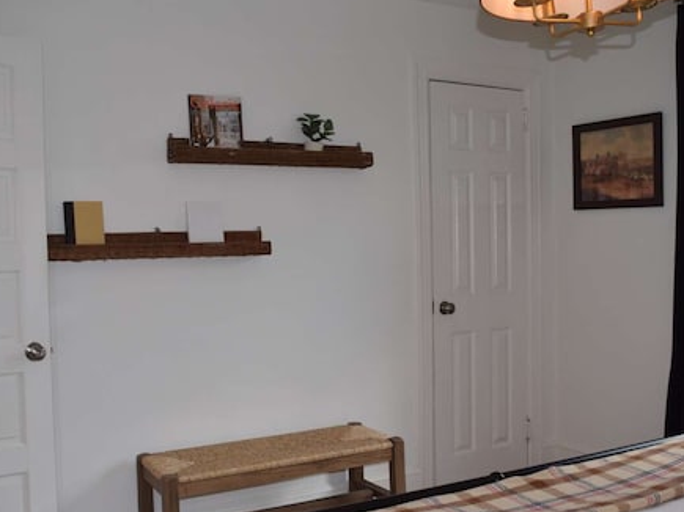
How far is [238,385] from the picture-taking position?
11.4ft

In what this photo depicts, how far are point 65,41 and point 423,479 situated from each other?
274 cm

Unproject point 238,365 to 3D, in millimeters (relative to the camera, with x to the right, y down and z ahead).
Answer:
(-479, 505, 3490)

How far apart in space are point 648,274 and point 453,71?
1.47m

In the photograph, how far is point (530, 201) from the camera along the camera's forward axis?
14.5ft

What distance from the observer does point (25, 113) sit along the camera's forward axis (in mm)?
2909

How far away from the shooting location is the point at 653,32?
396 cm

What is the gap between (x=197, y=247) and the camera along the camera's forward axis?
3.26 m

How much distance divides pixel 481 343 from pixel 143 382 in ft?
6.26

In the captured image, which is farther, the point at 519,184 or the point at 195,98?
the point at 519,184

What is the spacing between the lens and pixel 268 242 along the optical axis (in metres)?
3.44

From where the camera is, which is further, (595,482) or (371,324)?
(371,324)

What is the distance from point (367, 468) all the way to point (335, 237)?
1.17 metres

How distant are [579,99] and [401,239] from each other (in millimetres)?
1324

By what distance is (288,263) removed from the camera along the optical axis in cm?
362

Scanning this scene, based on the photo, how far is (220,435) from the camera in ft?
11.3

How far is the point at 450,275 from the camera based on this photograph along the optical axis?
162 inches

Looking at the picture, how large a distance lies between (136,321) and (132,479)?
2.25ft

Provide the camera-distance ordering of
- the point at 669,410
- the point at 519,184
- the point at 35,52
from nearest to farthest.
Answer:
the point at 35,52
the point at 669,410
the point at 519,184

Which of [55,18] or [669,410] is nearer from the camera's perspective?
[55,18]

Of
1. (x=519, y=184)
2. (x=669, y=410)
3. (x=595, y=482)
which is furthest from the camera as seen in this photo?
(x=519, y=184)

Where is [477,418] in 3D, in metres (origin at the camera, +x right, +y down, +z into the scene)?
(0.75, 0.90, 4.21)

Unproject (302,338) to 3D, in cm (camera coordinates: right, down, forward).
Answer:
(-19, 40, 366)
